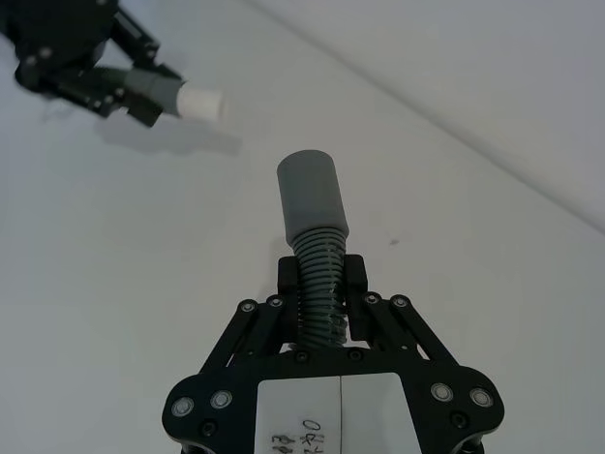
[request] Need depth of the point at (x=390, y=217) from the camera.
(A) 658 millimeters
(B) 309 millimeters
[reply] B
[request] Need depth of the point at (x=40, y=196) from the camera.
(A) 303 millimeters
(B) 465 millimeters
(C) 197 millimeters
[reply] A
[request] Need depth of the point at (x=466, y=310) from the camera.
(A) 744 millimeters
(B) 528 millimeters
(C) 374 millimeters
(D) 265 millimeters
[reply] D
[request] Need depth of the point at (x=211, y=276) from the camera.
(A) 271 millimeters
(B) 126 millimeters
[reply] A
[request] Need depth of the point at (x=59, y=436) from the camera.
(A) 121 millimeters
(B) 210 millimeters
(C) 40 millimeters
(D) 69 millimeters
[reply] B
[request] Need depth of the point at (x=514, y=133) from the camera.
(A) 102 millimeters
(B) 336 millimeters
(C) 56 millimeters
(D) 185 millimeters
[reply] B
